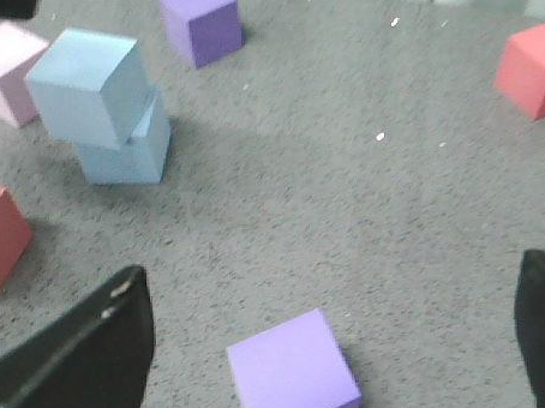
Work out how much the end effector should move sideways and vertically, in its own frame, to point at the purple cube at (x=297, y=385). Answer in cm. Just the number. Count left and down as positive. +2.2, +17.6
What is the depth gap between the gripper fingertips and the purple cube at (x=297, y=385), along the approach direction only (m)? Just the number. 0.168
